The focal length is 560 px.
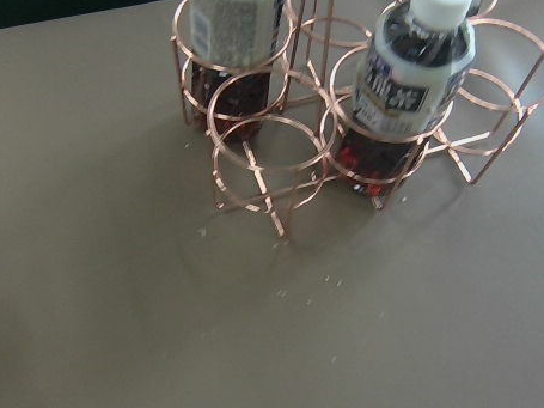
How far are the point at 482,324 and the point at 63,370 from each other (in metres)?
0.322

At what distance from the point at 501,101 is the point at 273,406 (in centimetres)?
36.2

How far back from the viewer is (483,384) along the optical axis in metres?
0.413

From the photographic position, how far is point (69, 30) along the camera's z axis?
0.549m

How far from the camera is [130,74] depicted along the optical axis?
52.8cm

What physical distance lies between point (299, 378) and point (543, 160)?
304 mm

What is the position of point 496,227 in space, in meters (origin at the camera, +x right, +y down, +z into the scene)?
(0.194, 0.021, 0.478)

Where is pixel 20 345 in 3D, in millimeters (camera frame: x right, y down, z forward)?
(-186, 104, 409)

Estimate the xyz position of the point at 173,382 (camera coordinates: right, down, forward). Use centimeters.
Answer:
(-7.2, 13.1, 40.3)

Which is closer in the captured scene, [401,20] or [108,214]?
[401,20]

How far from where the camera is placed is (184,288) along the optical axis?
43.6 cm

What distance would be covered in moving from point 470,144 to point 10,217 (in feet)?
1.336

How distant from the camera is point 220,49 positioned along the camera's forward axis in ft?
1.256

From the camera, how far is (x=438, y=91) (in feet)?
1.098

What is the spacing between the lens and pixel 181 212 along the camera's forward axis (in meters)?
0.467

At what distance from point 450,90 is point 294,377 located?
0.229 metres

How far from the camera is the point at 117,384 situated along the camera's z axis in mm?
400

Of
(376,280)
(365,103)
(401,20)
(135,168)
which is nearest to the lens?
(401,20)

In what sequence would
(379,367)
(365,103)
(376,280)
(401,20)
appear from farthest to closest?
(376,280) > (379,367) > (365,103) > (401,20)

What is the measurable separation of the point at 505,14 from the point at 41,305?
1.752 ft

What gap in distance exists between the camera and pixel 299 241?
46.1 cm

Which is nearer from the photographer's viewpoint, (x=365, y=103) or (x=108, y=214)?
(x=365, y=103)

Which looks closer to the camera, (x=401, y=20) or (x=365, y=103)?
(x=401, y=20)
